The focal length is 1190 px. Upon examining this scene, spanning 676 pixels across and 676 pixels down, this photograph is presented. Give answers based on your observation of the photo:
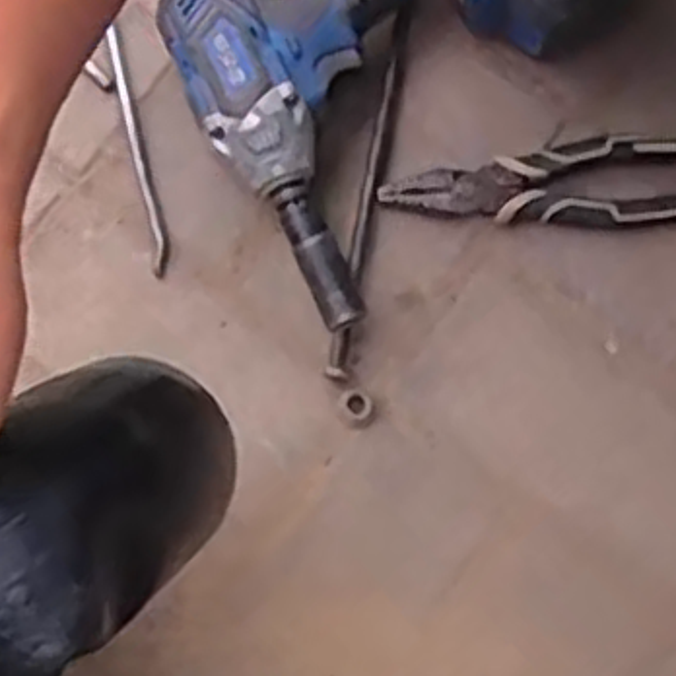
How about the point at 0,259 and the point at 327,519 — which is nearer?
the point at 0,259

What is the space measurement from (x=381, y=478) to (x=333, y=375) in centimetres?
6.1

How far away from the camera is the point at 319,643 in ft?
2.049

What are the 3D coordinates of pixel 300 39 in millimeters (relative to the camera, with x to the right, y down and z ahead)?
(-20, -158, 625)

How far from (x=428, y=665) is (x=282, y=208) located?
9.83 inches

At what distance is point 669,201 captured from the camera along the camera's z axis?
2.079 feet

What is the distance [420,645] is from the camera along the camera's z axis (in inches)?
24.59

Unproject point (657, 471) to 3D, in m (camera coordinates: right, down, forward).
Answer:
(0.172, 0.071, 0.632)

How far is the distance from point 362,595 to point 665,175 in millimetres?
278

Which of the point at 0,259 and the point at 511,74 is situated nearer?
the point at 0,259

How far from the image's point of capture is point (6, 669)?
310 mm

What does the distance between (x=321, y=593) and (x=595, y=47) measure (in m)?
0.338

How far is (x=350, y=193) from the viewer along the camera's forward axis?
65.3 cm

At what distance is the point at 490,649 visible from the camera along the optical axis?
2.041ft

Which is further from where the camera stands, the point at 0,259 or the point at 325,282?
the point at 325,282

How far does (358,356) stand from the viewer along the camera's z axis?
25.38 inches

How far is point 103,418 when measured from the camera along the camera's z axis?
36.2 cm

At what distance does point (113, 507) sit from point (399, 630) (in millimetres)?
321

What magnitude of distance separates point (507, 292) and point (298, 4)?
0.192 metres

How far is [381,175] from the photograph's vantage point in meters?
0.649

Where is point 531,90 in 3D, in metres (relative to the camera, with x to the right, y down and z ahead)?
(0.109, -0.140, 0.659)
